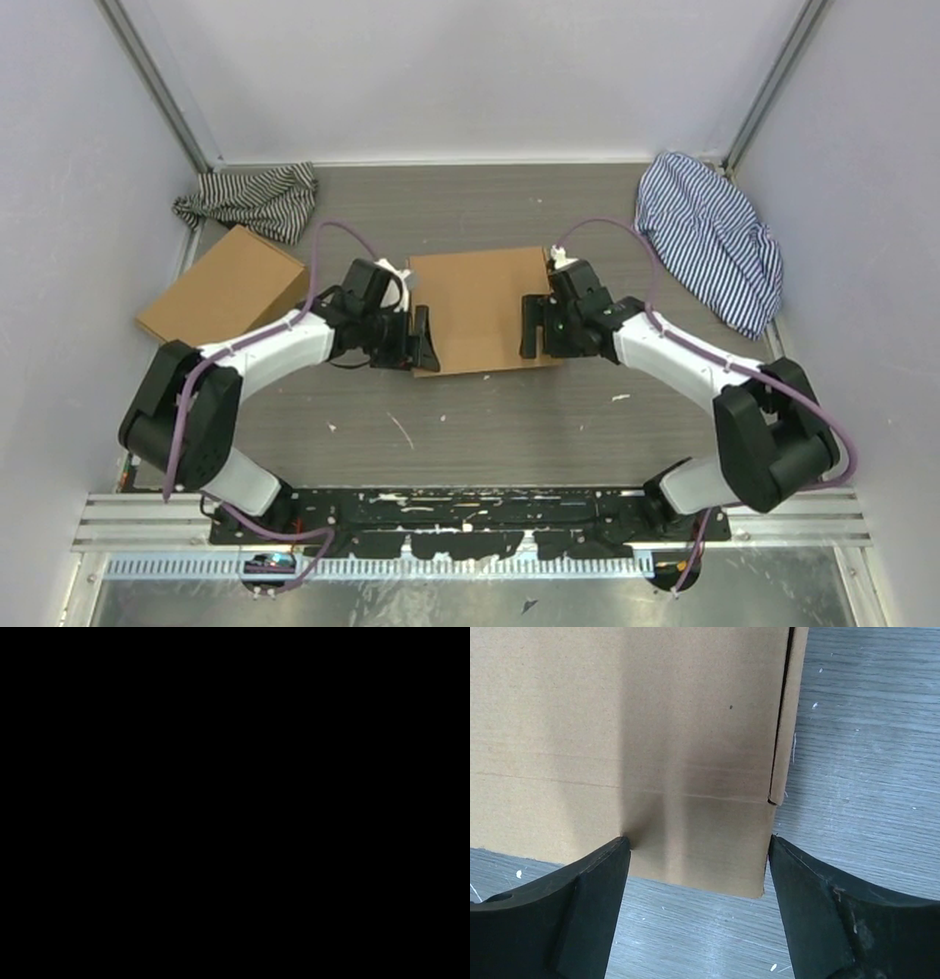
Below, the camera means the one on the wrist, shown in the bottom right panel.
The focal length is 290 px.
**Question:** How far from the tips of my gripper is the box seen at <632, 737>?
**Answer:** Roughly 6.0 centimeters.

